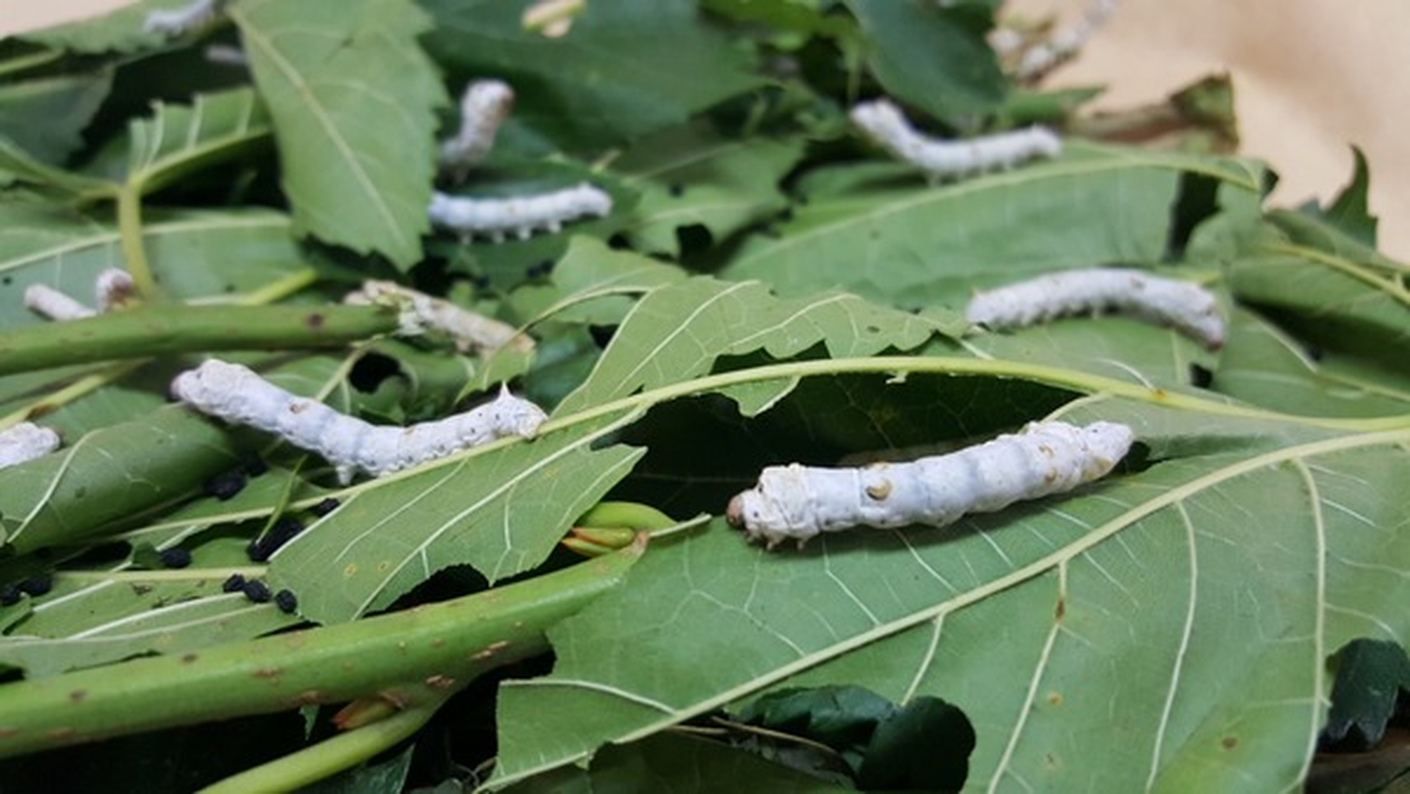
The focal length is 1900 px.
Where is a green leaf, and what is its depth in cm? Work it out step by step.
Position in the image: (983, 226)
Edges: (720, 273), (1256, 179)
Size in pixels = √((1256 − 720)² + (273 − 179)²) = 544 px
Real size ≈ 12.0 cm
Distance from the camera = focal length × real size ÷ size in pixels = 1900 × 12.0 ÷ 544 = 41.9 cm
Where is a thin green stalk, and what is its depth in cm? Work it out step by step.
Position in the image: (135, 243)
Edges: (123, 186), (149, 301)
Size in pixels = √((149 − 123)² + (301 − 186)²) = 118 px
Real size ≈ 2.3 cm
Distance from the camera = focal length × real size ÷ size in pixels = 1900 × 2.3 ÷ 118 = 37.0 cm
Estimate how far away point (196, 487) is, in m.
0.345
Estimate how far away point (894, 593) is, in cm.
29.6
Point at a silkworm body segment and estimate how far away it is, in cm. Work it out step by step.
Position in the image: (929, 482)
Edges: (727, 515), (1131, 440)
Size in pixels = √((1131 − 727)² + (515 − 440)²) = 411 px
Real size ≈ 6.4 cm
Distance from the camera = focal length × real size ÷ size in pixels = 1900 × 6.4 ÷ 411 = 29.6 cm
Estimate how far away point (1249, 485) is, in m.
0.314
